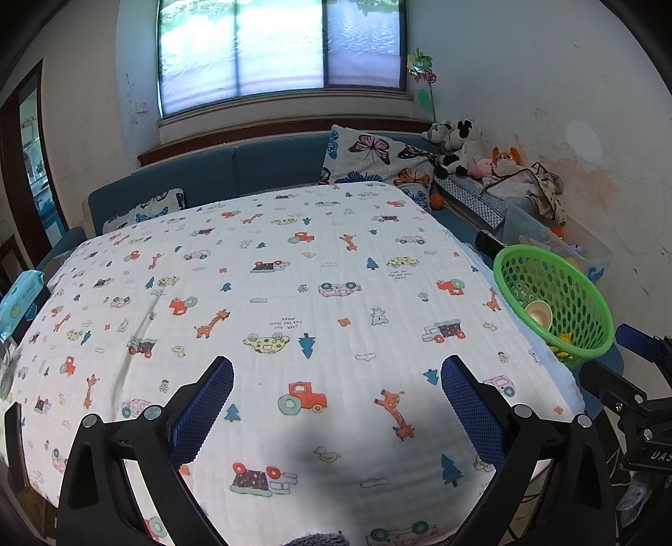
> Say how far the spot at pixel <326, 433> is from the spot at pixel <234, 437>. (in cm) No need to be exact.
8 centimeters
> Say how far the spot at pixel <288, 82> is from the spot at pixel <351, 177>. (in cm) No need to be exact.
119 centimeters
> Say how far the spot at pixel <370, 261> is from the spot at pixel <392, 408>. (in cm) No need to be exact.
23 centimeters
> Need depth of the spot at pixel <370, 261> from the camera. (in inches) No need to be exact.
15 inches
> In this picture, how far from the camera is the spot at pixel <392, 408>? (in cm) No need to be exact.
21 centimeters
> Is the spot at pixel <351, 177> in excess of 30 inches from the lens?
yes
